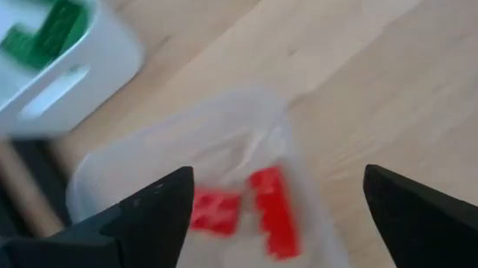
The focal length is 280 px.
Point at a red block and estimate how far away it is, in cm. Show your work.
Position in the image: (278, 224)
Opposite edges: (264, 170), (285, 258)
Apparent size = sqrt((285 - 264)**2 + (258 - 170)**2) = 90 px
Actual size ~ 7.2 cm
Depth = focal length * actual size / apparent size = 280 * 7.2 / 90 = 22.4 cm
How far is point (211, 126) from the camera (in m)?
0.255
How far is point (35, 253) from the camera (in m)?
0.039
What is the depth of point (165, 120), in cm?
26.0
